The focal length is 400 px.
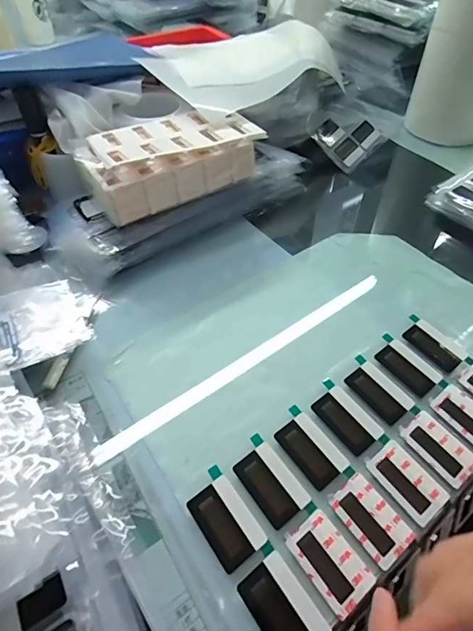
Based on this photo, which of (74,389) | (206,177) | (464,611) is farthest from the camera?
(206,177)

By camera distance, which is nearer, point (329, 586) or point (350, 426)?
point (329, 586)

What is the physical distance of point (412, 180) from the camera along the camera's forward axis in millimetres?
637

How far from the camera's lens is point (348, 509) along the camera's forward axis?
0.980 ft

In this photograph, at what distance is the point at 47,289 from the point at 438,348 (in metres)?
0.369

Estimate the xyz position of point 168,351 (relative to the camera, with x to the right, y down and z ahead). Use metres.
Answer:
(-0.064, 0.033, 0.397)

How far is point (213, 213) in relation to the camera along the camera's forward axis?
18.85 inches

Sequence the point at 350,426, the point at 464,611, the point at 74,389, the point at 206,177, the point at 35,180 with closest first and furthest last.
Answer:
1. the point at 464,611
2. the point at 350,426
3. the point at 74,389
4. the point at 206,177
5. the point at 35,180

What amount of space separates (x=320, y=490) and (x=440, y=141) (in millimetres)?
589

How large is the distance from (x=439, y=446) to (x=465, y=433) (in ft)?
0.091

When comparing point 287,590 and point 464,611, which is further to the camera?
point 287,590

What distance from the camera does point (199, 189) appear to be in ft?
1.475

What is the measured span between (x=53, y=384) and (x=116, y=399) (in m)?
0.057

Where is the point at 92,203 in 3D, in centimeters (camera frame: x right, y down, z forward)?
(-15.8, -12.5, 44.6)

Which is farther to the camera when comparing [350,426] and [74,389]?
[74,389]

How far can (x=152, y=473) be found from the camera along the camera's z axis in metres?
0.326

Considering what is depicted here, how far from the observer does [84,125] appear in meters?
0.464

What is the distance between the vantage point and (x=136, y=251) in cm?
43.3

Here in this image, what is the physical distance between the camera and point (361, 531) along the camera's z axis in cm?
29.0

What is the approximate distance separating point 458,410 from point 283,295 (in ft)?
0.630

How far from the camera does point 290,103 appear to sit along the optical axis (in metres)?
0.528

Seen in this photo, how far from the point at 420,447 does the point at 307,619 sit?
0.475ft

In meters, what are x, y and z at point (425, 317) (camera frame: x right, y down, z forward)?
(0.195, 0.001, 0.406)
